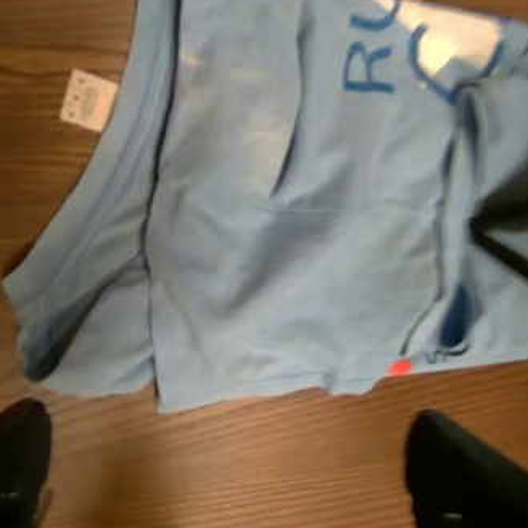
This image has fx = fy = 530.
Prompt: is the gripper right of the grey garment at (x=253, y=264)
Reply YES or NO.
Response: NO

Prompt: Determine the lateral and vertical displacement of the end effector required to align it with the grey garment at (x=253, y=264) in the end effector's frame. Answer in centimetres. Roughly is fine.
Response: The gripper should go 1 centimetre right and 6 centimetres down.

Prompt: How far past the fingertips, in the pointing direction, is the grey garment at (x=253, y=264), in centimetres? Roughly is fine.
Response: That'd be 18 centimetres.

